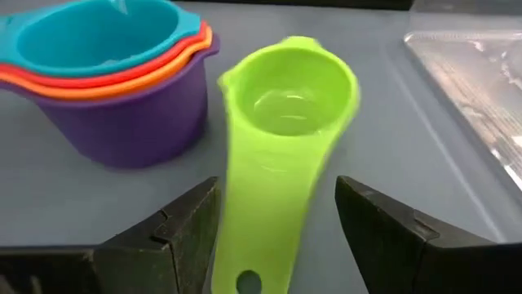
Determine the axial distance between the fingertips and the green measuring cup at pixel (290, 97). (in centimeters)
6.7 centimetres
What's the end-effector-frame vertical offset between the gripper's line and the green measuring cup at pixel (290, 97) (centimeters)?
2.7 centimetres up
